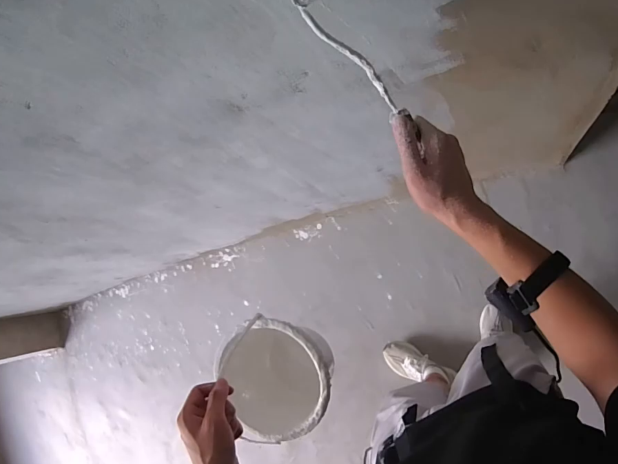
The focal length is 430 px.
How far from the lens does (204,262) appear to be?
1.845 m

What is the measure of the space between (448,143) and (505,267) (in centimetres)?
14.9

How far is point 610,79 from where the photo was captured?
61.2 cm

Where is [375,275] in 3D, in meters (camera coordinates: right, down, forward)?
(0.243, 0.156, 1.534)

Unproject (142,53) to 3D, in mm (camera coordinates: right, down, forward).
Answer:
(-183, -202, 412)

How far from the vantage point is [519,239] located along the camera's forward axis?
40.8 cm

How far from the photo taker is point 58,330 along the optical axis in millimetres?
2328

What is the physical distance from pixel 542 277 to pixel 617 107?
130.4cm

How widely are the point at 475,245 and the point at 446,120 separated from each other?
430 mm

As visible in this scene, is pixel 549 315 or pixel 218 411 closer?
pixel 549 315

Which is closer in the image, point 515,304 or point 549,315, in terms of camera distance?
point 549,315

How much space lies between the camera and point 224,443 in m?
0.405

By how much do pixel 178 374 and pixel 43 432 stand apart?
1569 millimetres

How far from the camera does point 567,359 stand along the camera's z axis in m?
0.358

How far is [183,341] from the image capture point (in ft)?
6.281

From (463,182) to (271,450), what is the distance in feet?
4.823

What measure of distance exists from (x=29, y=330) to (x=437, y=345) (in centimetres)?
241.1

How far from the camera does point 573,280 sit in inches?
14.46

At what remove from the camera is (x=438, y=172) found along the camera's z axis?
433 mm

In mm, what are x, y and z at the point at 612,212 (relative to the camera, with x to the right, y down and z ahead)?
(1053, -116, 1215)
